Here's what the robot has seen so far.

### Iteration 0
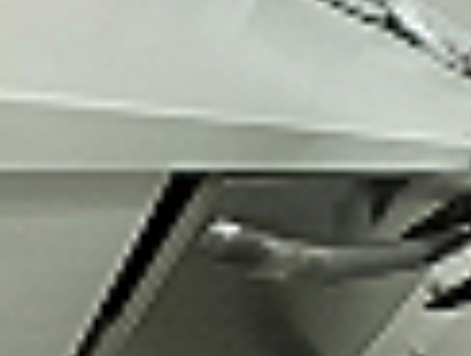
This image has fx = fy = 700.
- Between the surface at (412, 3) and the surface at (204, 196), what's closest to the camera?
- The surface at (204, 196) is in front.
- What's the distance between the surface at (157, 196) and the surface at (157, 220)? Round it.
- Looks like 5 centimeters.
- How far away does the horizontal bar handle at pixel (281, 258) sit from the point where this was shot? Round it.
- Roughly 53 centimeters from the viewpoint.
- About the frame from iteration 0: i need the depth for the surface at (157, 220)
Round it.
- 51 centimeters from the camera.

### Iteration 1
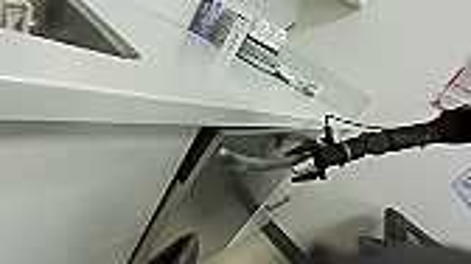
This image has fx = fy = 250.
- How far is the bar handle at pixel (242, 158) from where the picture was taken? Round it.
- Maybe 56 centimeters.
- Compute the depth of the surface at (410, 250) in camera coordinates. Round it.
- The camera is 9 centimeters from the surface at (410, 250).
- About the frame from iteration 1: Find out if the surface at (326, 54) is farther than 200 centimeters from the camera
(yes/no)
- No.
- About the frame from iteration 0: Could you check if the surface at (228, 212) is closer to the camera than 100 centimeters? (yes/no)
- Yes.

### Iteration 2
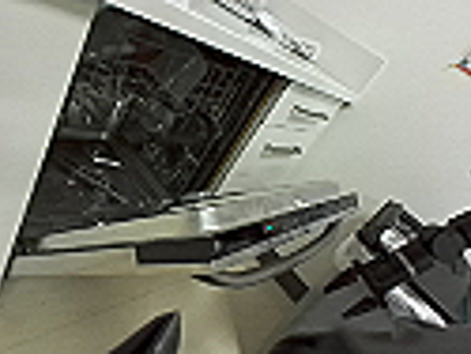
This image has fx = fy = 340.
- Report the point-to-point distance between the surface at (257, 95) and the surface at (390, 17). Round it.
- It comes to 74 centimeters.
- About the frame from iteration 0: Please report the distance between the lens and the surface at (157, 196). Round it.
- Its depth is about 47 centimeters.

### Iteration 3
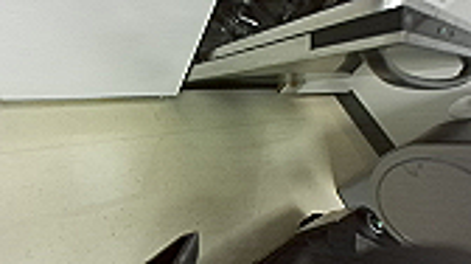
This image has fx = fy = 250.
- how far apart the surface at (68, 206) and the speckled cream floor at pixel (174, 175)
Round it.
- Estimated: 30 centimeters.

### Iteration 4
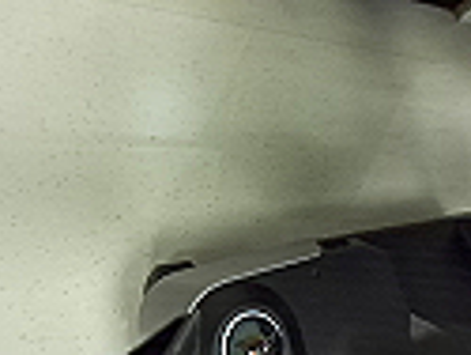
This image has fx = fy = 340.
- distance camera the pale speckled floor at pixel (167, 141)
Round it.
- 63 centimeters or so.
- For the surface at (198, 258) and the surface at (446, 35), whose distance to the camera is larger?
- It would be the surface at (446, 35).
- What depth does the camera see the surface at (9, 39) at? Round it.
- I'd estimate 60 centimeters.
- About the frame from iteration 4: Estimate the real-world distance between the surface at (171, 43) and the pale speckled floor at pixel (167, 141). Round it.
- The distance is about 21 centimeters.
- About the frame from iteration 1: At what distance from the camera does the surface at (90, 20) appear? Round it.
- It's about 50 centimeters away.
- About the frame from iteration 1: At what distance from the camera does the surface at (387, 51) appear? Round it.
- 132 centimeters.
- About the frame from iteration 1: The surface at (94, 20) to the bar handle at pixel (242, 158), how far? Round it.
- Roughly 41 centimeters.
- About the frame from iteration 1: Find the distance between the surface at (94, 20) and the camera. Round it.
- 50 centimeters, roughly.
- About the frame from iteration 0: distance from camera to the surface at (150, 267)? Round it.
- 51 centimeters, roughly.
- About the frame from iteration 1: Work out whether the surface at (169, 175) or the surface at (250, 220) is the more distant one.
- My answer is the surface at (250, 220).
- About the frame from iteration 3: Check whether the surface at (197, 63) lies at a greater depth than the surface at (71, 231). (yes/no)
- Yes.
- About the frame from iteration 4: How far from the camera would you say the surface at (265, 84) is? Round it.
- The surface at (265, 84) sits about 74 centimeters away.
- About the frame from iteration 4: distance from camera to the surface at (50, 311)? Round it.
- 50 centimeters or so.
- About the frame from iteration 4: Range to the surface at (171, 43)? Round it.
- Around 70 centimeters.
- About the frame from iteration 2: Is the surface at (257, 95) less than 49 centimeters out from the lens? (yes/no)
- No.
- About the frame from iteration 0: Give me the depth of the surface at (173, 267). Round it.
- Estimated at 50 centimeters.
